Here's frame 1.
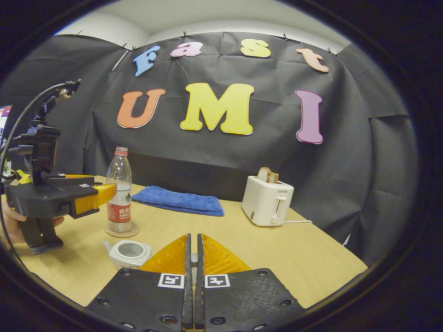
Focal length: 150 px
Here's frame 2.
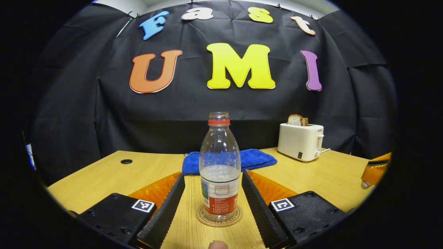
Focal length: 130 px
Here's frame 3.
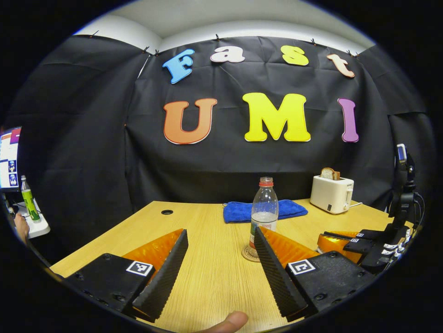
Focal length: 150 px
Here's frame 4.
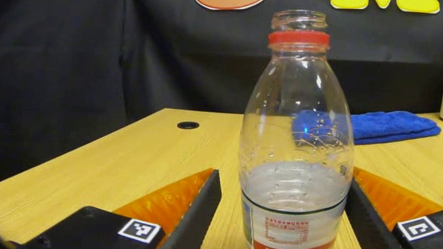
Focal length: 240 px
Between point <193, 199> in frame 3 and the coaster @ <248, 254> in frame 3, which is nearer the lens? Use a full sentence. Comparing the coaster @ <248, 254> in frame 3 with point <193, 199> in frame 3, the nearer to the camera is the coaster @ <248, 254> in frame 3.
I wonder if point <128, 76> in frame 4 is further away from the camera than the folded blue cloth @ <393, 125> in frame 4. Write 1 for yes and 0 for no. 1
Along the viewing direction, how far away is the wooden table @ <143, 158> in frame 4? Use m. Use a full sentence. The photo places the wooden table @ <143, 158> in frame 4 at a depth of 0.375 m.
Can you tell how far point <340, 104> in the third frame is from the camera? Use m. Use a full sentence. Point <340, 104> in the third frame is at a depth of 0.588 m.
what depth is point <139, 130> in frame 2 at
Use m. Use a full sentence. From the lens, point <139, 130> in frame 2 is about 0.514 m away.
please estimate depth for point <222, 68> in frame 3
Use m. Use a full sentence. Seen from the camera, point <222, 68> in frame 3 lies at a depth of 0.671 m.
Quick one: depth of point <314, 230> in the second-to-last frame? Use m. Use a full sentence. Point <314, 230> in the second-to-last frame lies at roughly 0.365 m from the camera.
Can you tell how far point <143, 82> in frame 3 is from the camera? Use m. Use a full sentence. From where the picture was taken, point <143, 82> in frame 3 is about 0.702 m away.
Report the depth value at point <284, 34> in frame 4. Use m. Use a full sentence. The depth of point <284, 34> in frame 4 is 0.100 m.
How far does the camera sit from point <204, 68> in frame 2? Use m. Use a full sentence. From where the picture was taken, point <204, 68> in frame 2 is about 0.531 m away.
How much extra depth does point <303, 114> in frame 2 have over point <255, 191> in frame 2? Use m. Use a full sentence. Depth-wise, point <303, 114> in frame 2 exceeds point <255, 191> in frame 2 by 0.511 m.
